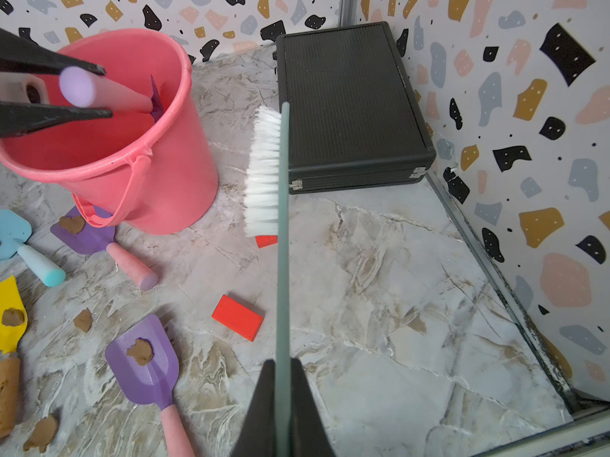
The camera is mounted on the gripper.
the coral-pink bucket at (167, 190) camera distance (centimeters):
29
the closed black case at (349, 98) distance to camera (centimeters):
40
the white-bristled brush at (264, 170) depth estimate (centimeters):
12
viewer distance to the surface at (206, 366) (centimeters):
31
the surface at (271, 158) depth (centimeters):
12
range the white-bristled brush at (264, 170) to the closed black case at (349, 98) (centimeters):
33
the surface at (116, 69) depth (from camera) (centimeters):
31
